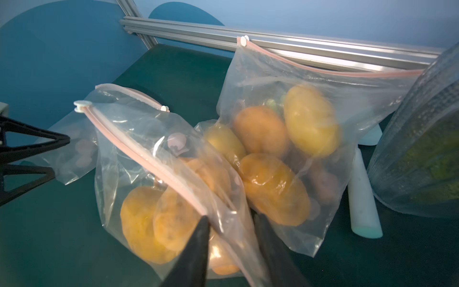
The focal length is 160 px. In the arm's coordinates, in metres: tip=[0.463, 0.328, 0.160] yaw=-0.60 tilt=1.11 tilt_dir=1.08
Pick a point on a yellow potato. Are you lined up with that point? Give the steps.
Yellow potato: pixel (313, 128)
Where the gripper would land, going straight down: (230, 228)
Error right in the picture ≈ 0.083 m
Error up in the picture ≈ 0.099 m
Picture right, in the arm's axes = (cos(yaw), sin(yaw)) = (cos(-0.60), sin(-0.60)) = (0.825, -0.565)
Picture up, in the arm's axes = (-sin(yaw), cos(yaw)) = (0.565, 0.825)
Move = error right × picture right + error up × picture up = 0.083 × (0.825, -0.565) + 0.099 × (0.565, 0.825) = (0.124, 0.035) m
Target = tip + move = (0.463, 0.328) + (0.124, 0.035) = (0.587, 0.363) m
Length of the move = √(0.124² + 0.035²) = 0.129 m
Lined up (within 0.02 m)? 0.129 ≥ 0.02, so no
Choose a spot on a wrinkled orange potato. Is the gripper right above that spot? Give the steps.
Wrinkled orange potato: pixel (276, 193)
Where the gripper would land, going straight down: (230, 228)
Error right in the picture ≈ 0.033 m
Error up in the picture ≈ 0.040 m
Picture right, in the arm's axes = (cos(yaw), sin(yaw)) = (cos(-0.60), sin(-0.60)) = (0.825, -0.565)
Picture up, in the arm's axes = (-sin(yaw), cos(yaw)) = (0.565, 0.825)
Move = error right × picture right + error up × picture up = 0.033 × (0.825, -0.565) + 0.040 × (0.565, 0.825) = (0.050, 0.014) m
Target = tip + move = (0.463, 0.328) + (0.050, 0.014) = (0.513, 0.342) m
Length of the move = √(0.050² + 0.014²) = 0.052 m
Lined up (within 0.02 m)? 0.052 ≥ 0.02, so no
